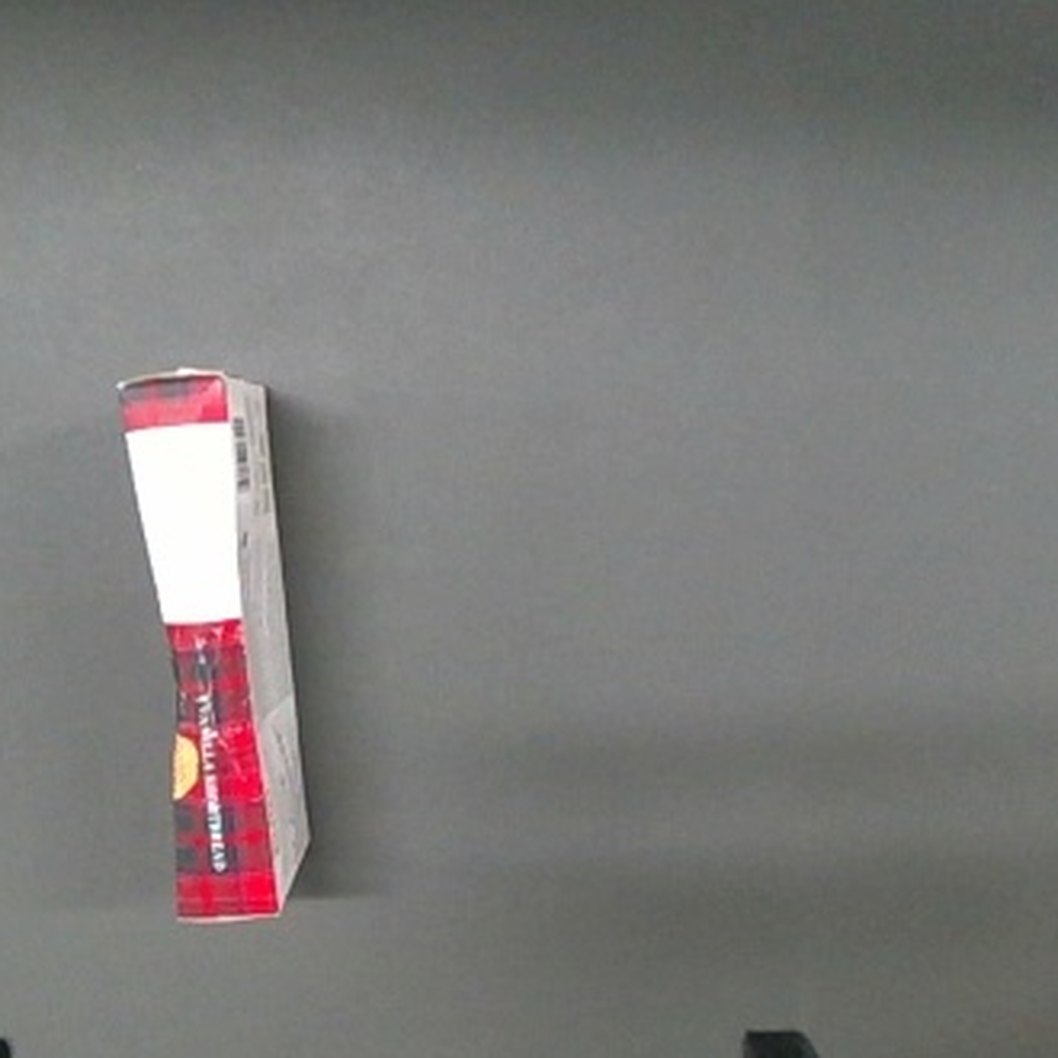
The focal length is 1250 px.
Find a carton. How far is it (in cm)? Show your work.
Position in the image: (213, 639)
Edge pixels: (189, 369), (252, 917)
Apparent span = √((252 − 189)² + (917 − 369)²) = 552 px
Real span ≈ 21.3 cm
Distance = focal length × real span ÷ apparent span = 1250 × 21.3 ÷ 552 = 48.2 cm
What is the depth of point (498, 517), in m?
0.527
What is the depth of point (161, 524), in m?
0.453
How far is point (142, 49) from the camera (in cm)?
49.2
